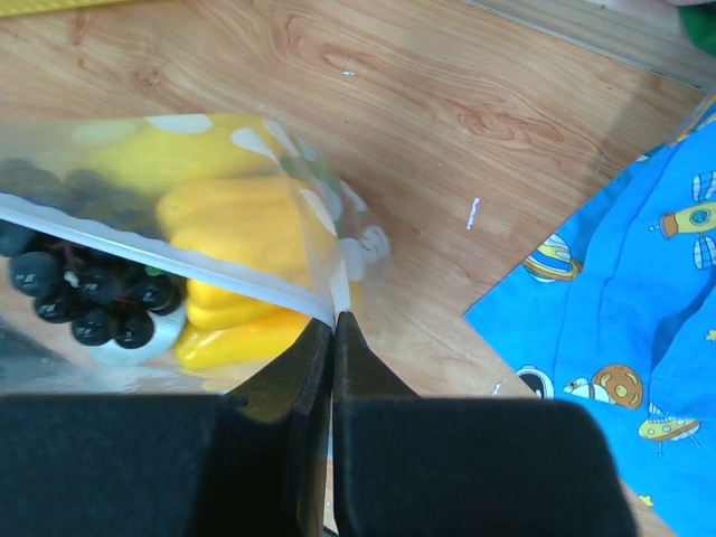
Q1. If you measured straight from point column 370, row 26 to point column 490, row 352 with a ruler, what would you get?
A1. Somewhere around 0.287 m.

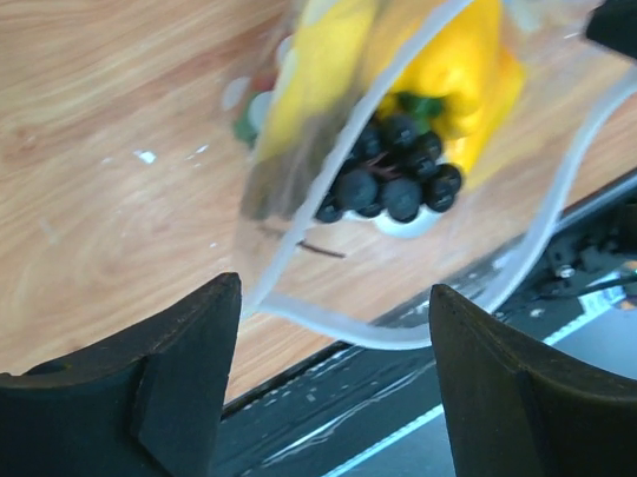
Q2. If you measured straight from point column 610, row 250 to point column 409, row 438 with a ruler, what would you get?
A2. Somewhere around 0.287 m.

